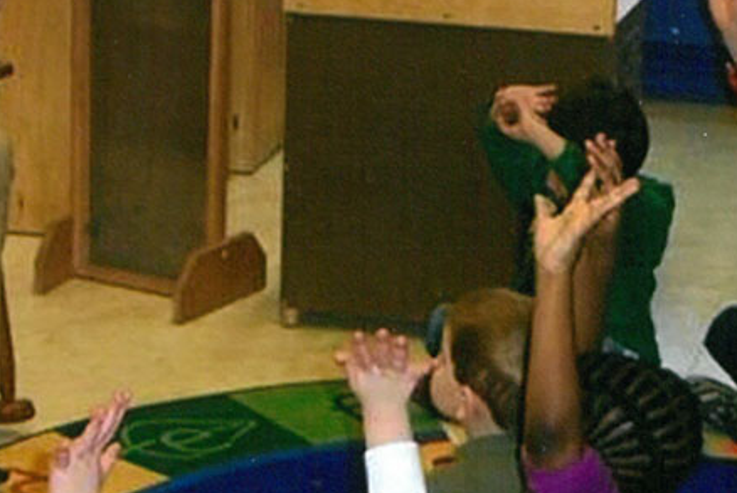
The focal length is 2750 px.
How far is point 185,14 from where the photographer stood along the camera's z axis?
15.5 feet

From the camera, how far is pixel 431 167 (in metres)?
4.63

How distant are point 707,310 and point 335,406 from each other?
2.84 feet

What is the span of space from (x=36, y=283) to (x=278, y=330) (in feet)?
1.53

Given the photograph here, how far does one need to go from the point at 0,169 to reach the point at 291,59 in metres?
0.79

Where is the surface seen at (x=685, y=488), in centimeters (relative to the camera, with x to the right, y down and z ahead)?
(47, 36, 413)

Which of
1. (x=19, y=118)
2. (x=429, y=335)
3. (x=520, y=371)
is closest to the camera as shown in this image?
(x=520, y=371)

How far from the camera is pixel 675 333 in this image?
4.81 metres

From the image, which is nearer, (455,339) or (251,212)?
(455,339)

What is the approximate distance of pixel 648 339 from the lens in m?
4.18

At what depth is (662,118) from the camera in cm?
631

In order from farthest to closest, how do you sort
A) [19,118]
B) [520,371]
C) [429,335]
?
[19,118]
[429,335]
[520,371]

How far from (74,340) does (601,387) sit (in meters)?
1.85

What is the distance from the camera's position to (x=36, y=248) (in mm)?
5187

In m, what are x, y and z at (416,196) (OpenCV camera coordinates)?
(0.08, -0.09, 4.65)

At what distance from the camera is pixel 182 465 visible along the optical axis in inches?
162

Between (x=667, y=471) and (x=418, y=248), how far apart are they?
1754mm

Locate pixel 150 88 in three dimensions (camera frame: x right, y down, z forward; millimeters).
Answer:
(-380, -276, 4798)

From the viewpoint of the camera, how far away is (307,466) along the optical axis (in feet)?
13.5

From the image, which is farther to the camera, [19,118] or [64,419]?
[19,118]

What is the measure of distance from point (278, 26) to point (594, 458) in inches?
123

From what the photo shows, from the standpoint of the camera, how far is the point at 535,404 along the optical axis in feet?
8.70
